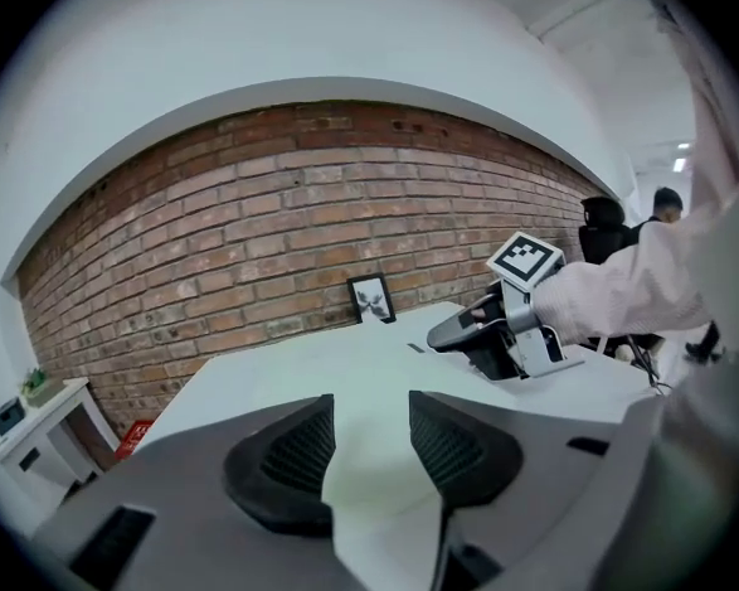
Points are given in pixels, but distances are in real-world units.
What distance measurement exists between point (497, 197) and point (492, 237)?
181mm

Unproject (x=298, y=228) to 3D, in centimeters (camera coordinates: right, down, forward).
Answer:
(-19.4, -18.5, 49.1)

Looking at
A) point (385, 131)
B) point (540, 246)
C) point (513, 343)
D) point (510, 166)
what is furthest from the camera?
point (510, 166)

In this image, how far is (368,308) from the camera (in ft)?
1.75

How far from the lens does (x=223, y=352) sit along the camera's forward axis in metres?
0.48

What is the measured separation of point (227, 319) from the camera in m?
0.47

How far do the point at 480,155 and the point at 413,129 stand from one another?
1.010ft

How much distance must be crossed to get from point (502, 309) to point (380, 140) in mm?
604

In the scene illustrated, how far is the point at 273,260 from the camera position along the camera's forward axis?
19.12 inches

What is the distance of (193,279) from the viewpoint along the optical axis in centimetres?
42.7

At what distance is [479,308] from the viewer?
0.21 meters

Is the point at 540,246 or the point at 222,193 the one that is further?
the point at 222,193

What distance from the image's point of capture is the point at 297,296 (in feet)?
1.70

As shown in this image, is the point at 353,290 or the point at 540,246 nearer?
the point at 540,246

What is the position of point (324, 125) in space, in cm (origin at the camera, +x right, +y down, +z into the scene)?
(-13.6, -51.1, 45.0)

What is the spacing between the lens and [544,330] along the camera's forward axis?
156 mm

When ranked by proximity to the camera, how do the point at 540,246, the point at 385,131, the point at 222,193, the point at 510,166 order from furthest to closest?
the point at 510,166
the point at 385,131
the point at 222,193
the point at 540,246

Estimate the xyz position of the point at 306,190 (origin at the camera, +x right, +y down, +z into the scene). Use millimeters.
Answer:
(-175, -292, 478)

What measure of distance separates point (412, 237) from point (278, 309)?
459 millimetres

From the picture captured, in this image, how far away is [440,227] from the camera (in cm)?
60.3

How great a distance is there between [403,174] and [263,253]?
19.09 inches

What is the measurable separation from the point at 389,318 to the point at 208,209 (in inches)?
23.84

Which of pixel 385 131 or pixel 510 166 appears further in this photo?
pixel 510 166
